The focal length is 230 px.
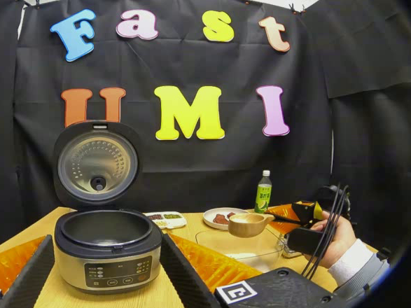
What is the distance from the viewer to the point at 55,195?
0.89 metres

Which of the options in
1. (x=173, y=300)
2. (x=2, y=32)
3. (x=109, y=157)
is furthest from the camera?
(x=2, y=32)

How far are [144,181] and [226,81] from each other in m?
0.71

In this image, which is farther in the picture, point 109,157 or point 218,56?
point 218,56

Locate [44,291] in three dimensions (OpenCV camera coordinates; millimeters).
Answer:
(-291, 349, 295)

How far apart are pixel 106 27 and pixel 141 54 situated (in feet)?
0.89

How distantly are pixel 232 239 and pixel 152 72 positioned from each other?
91.1cm

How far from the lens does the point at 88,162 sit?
0.46 m

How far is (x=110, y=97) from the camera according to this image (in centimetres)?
96.2

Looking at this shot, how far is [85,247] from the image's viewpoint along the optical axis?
330mm

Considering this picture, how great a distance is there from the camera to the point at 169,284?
0.43 meters

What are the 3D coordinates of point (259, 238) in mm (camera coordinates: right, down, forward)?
(211, 318, 710)

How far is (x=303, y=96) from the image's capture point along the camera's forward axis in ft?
3.92

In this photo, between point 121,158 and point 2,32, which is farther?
point 2,32

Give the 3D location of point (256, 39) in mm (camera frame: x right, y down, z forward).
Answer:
(373, -726, 1145)

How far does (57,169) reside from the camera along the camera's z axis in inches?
16.43

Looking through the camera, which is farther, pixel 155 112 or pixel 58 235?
pixel 155 112

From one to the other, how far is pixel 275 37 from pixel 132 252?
4.612ft

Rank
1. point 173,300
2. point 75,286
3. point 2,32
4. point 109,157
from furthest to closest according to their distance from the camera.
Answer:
1. point 2,32
2. point 109,157
3. point 173,300
4. point 75,286

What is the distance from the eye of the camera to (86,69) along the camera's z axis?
3.005 feet

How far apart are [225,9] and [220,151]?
37.55 inches

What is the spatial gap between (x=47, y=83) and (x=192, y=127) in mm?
771

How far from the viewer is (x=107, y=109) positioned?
962 millimetres
